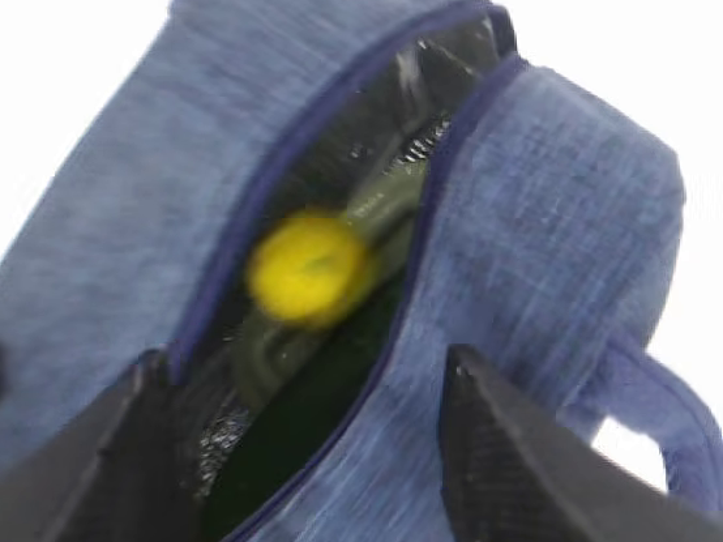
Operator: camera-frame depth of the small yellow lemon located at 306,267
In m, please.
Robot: 0.153 m
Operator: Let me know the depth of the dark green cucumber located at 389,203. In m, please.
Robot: 0.156 m
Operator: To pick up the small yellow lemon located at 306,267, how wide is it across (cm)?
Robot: 2.9 cm
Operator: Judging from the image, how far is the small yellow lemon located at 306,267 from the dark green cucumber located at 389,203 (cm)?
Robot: 2.6 cm
